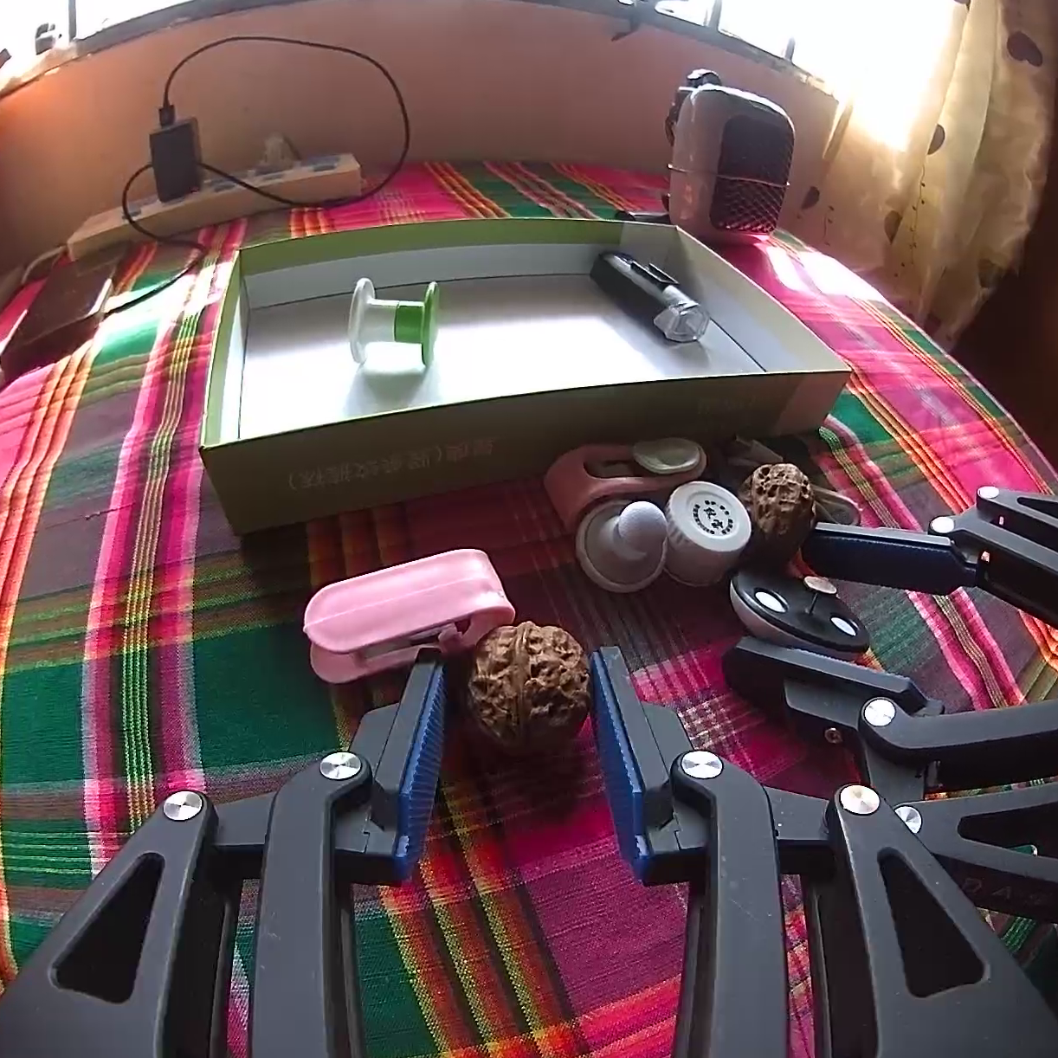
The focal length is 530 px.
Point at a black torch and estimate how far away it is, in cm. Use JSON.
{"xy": [648, 295], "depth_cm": 23.6}
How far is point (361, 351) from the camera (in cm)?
19.5
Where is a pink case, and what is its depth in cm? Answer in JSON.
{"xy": [405, 611], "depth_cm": 11.4}
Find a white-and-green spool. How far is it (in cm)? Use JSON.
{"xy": [392, 321], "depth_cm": 18.7}
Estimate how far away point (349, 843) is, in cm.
6.5
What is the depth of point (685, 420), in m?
0.175
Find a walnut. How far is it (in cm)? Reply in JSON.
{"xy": [528, 689], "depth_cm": 10.6}
